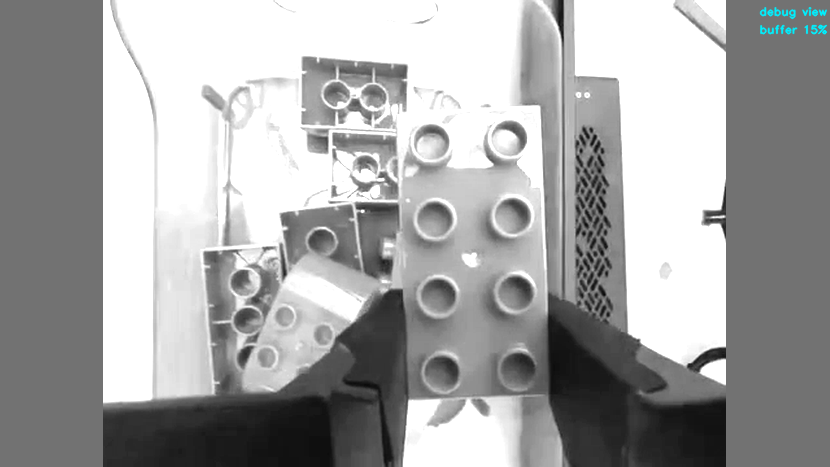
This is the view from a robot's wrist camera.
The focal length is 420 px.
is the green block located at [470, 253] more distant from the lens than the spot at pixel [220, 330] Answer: nope
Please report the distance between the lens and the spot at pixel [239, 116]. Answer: Maybe 0.204 meters.
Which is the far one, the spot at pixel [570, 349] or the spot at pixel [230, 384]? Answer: That's the spot at pixel [230, 384].
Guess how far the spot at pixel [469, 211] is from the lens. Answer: About 0.090 meters.
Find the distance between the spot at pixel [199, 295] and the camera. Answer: Somewhere near 0.203 meters.
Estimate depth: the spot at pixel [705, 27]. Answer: I'd say 1.215 meters.
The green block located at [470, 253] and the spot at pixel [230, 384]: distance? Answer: 0.128 meters
